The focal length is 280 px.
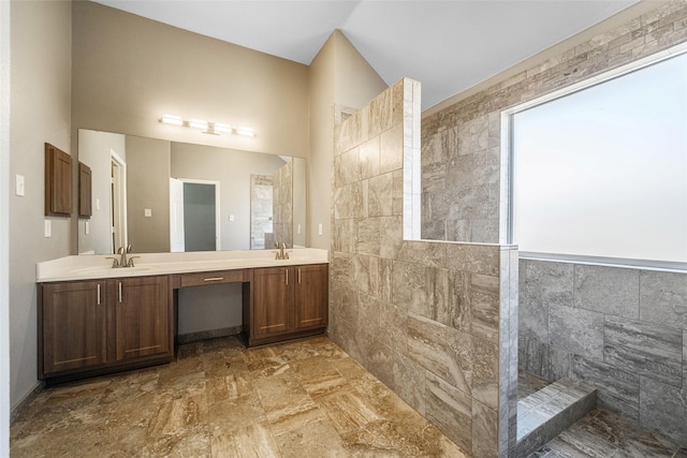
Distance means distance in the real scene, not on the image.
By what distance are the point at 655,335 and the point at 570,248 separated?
32.5 inches

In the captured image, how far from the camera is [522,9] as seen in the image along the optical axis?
2174 mm

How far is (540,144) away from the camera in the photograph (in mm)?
2703

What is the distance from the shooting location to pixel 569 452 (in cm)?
165

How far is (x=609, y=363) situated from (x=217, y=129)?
13.6 ft

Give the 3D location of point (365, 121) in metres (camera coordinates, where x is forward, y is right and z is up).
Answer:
(2.47, 0.20, 0.96)

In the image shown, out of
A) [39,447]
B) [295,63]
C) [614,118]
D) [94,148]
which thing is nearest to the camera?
[39,447]

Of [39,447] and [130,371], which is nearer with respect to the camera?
[39,447]

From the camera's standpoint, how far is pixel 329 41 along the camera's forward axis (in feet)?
10.1

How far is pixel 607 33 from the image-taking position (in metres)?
2.09

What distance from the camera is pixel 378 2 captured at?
8.35 ft

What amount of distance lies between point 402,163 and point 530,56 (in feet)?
5.76

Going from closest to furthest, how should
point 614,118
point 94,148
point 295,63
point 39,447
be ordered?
point 39,447
point 614,118
point 94,148
point 295,63

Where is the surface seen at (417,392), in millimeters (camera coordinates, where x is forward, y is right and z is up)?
(1887, 503, -1117)

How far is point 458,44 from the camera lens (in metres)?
2.65

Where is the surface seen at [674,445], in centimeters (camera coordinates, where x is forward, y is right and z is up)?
(172, 207, -136)

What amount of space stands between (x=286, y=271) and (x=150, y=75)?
2.44 m

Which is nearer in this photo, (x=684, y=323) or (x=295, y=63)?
(x=684, y=323)

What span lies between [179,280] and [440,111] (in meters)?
3.48

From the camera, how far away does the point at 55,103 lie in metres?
2.25

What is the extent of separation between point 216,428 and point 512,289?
6.36 feet

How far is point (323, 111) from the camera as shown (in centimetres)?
320
